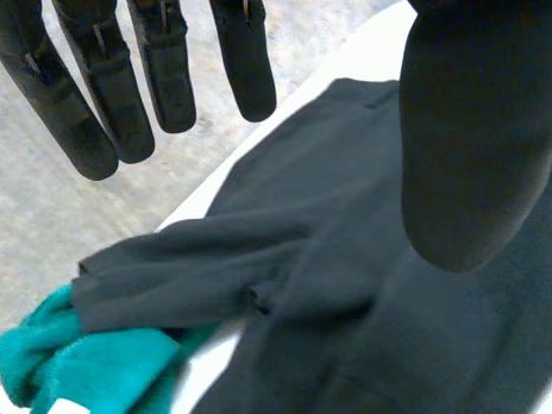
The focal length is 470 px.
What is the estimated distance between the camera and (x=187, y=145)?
0.74m

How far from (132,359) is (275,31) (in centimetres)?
66.5

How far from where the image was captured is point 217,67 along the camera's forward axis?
0.77 m

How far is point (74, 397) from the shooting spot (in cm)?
28.0

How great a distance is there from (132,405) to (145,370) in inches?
0.93

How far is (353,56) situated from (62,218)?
1.868ft

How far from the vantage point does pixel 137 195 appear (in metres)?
0.70

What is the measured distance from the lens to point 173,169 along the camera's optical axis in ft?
2.39

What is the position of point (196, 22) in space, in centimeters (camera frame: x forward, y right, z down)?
(74.3, -12.6, -29.3)

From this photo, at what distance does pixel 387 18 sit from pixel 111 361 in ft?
2.66

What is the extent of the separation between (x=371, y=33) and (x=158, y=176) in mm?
479

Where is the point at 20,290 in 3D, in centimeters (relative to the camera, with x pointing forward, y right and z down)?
(60.9, -35.1, 11.5)

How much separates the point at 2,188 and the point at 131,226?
0.603 ft

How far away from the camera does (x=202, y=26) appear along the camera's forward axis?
29.45 inches

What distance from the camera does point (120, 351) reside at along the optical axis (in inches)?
12.41

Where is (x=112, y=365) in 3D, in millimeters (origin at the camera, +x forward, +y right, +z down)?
(304, -111, 108)

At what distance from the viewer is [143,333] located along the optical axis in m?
0.34

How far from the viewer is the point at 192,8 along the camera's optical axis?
0.74 metres
